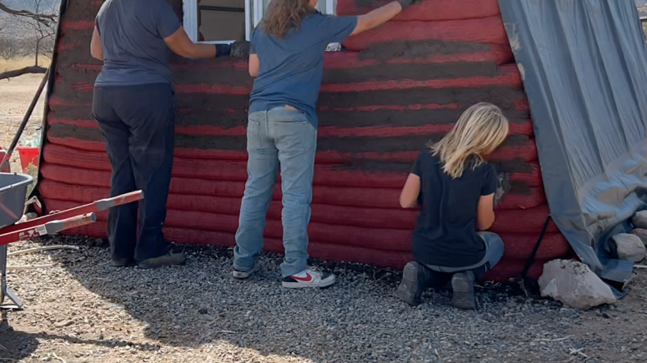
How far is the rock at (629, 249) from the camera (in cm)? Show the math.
Edge pixels: (608, 247), (645, 247)
Physical span ~ 24.7 cm
Span in pixels = 645 - 608 = 37 px
Focal length ~ 810 px
Distance from the camera = focal length * physical span / span in pixels = 810 * 24.7 / 37 = 540.7 cm
